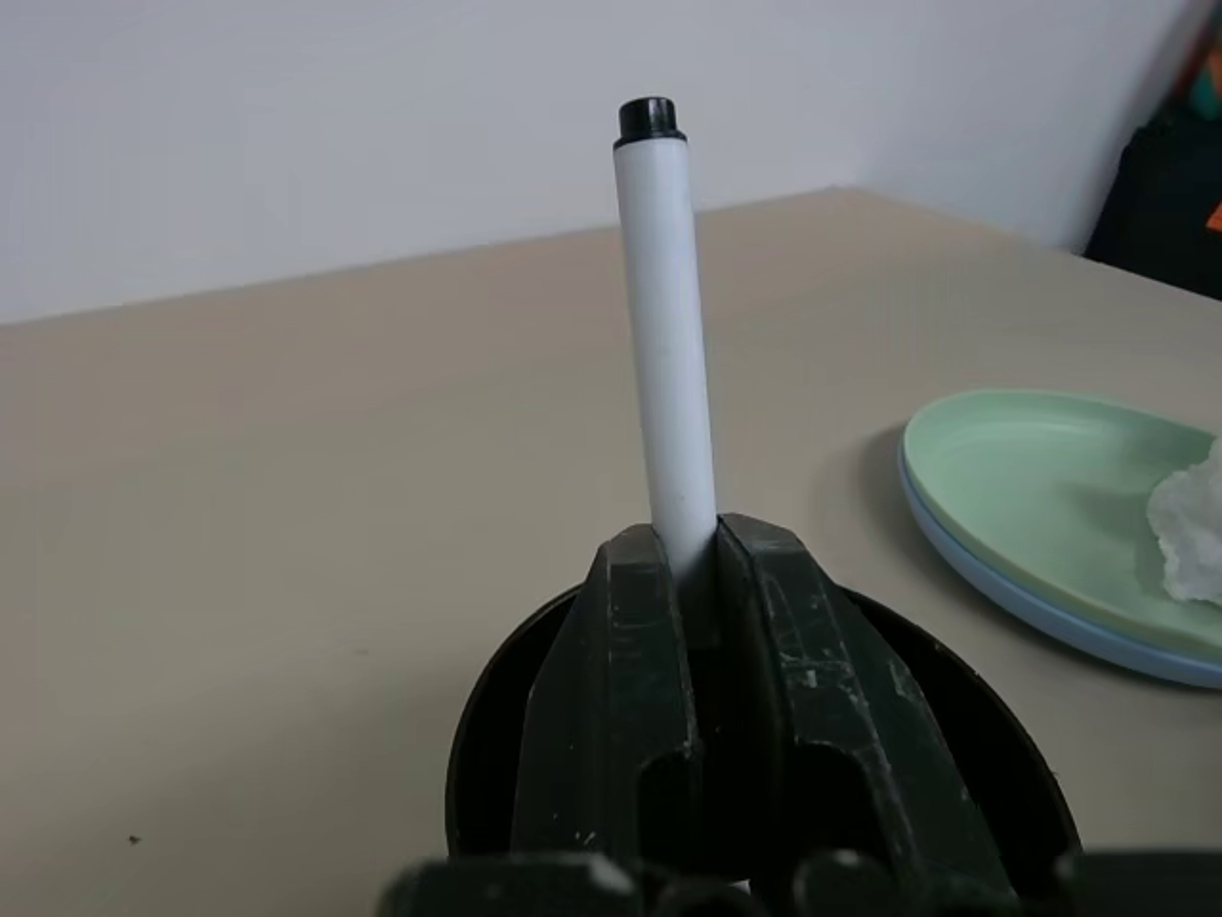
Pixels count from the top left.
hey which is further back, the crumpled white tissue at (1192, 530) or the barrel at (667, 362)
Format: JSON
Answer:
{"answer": "crumpled white tissue"}
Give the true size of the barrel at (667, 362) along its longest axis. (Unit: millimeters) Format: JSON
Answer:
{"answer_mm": 59}
